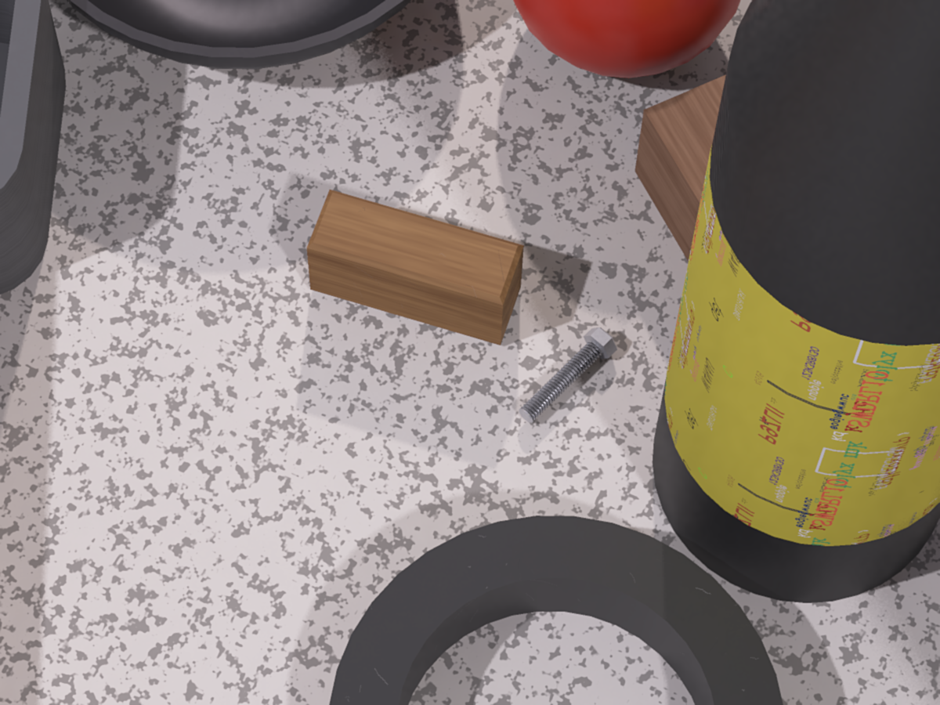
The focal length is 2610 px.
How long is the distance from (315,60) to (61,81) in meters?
0.070

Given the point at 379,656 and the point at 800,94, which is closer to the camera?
the point at 800,94

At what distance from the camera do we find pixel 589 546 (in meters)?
0.636

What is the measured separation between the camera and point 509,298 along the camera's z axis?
2.205 ft

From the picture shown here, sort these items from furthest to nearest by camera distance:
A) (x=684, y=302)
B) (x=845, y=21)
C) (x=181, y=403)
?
1. (x=181, y=403)
2. (x=684, y=302)
3. (x=845, y=21)

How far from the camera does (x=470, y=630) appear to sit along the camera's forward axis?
2.130 ft

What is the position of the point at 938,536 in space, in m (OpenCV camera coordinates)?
(0.119, 0.047, 0.664)

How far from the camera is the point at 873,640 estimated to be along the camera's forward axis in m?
0.652

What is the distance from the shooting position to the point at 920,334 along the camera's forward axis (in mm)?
516

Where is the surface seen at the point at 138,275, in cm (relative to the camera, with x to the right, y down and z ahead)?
(-8.8, -2.1, 69.2)

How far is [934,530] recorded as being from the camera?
665mm

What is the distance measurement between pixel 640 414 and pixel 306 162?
11.6 centimetres

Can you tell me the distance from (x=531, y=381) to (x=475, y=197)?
2.22 inches

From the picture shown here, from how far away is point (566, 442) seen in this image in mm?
674

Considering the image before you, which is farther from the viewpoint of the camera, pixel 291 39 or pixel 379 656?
pixel 291 39

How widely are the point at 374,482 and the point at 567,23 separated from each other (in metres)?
0.130

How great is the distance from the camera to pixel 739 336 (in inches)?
21.64
